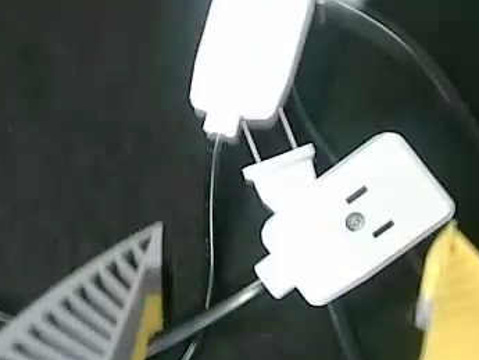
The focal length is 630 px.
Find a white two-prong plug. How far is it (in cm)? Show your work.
Position in the image: (342, 224)
Edges: (267, 247), (417, 156)
Size in the image = √((417 - 267)² + (247 - 156)²) = 175 px
Actual size ≈ 5.3 cm
Distance from the camera = focal length × actual size / size in the image = 630 × 5.3 / 175 = 19.1 cm
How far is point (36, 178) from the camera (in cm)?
22.6
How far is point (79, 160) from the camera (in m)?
0.23
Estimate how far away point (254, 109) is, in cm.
20.1
